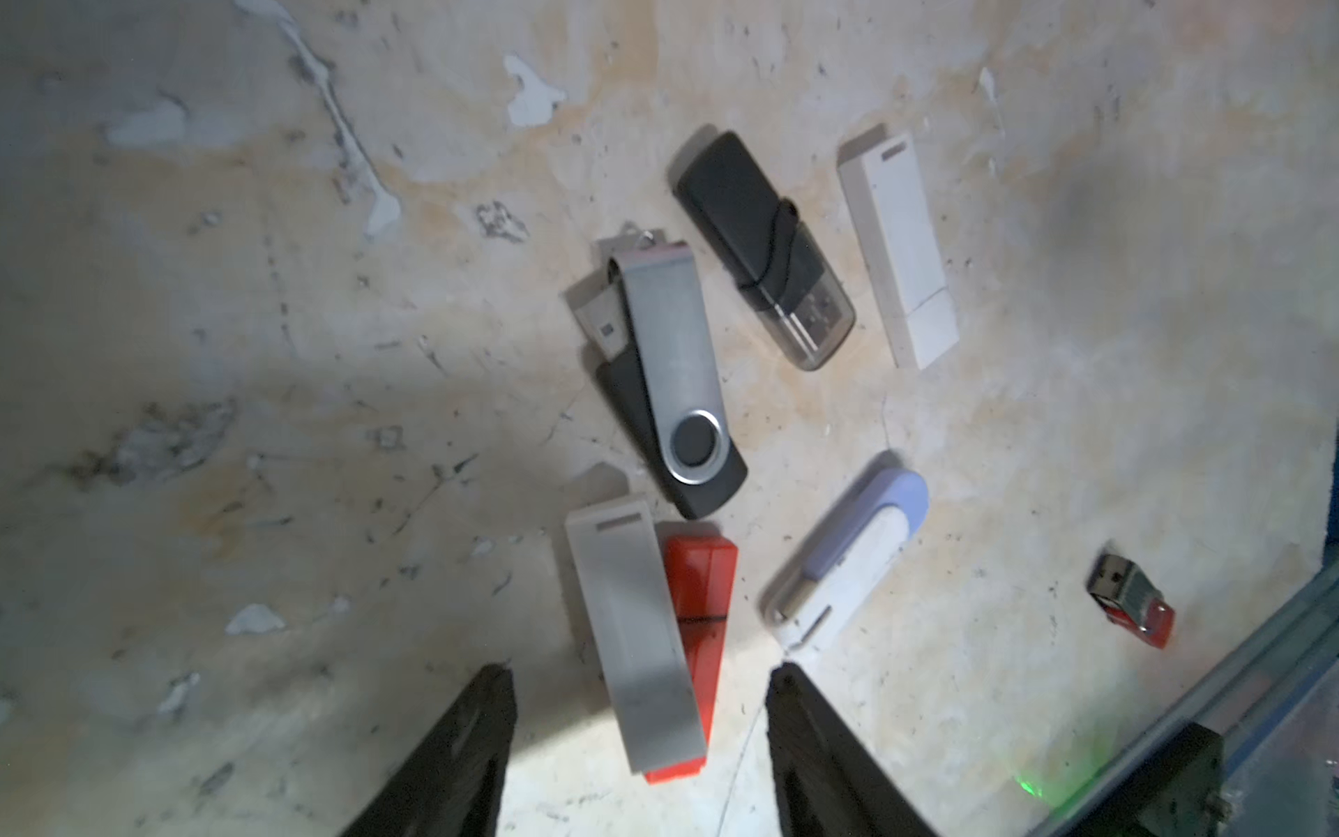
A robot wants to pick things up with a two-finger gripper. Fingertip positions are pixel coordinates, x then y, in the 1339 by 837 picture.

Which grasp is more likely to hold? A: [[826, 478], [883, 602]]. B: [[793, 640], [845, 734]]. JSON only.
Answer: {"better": "A", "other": "finger_hits_object"}

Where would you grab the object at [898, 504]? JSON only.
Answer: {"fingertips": [[816, 503], [876, 600]]}

